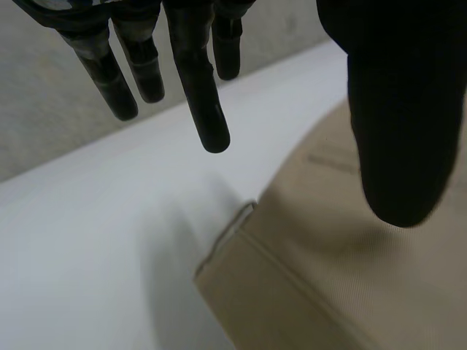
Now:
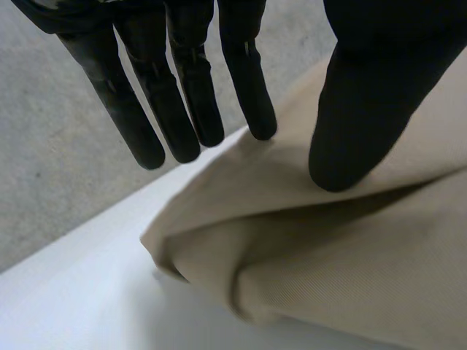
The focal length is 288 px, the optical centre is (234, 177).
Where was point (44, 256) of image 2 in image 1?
[115, 140]
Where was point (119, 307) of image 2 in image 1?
[165, 178]
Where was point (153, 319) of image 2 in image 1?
[185, 187]
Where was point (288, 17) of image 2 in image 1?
out of view
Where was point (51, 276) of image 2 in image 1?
[122, 154]
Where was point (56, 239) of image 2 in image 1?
[122, 130]
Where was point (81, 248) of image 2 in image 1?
[141, 139]
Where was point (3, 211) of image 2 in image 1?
[90, 102]
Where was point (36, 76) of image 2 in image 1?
out of view
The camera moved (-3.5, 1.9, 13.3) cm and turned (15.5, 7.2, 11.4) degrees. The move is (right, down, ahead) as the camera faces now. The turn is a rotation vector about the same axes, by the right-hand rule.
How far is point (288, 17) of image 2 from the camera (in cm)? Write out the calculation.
In image 1: out of view, so can't triangulate
Estimated depth ~ 66.0 cm
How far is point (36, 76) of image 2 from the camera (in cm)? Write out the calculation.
In image 1: out of view, so can't triangulate
Estimated depth ~ 41.9 cm
